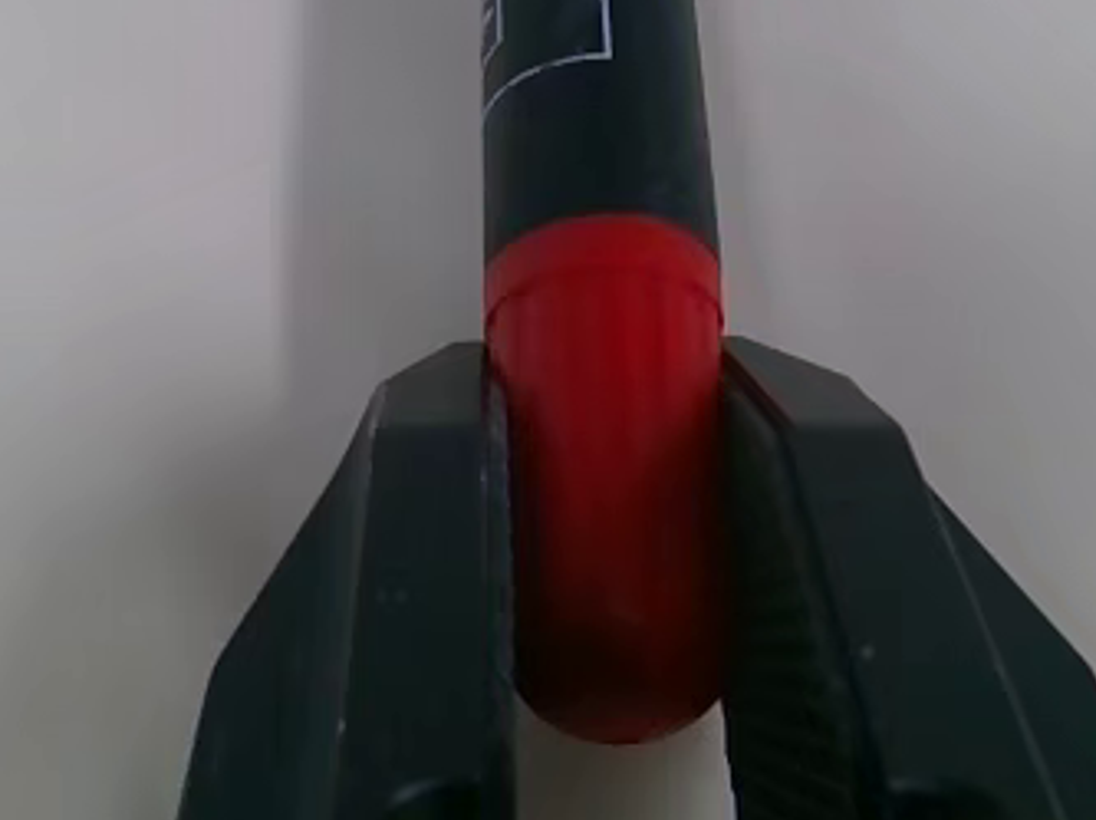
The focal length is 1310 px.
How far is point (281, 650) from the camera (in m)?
0.07
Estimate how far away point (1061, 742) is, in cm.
6.1
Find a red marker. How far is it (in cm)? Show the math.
Pixel: (594, 123)
Endpoints: (485, 133), (705, 129)
Apparent span = √((705 - 485)² + (133 - 129)²) = 220 px
Actual span ≈ 1.7 cm
Distance from the camera = focal length × actual span / apparent span = 1310 × 1.7 / 220 = 10.1 cm
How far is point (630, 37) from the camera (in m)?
0.10
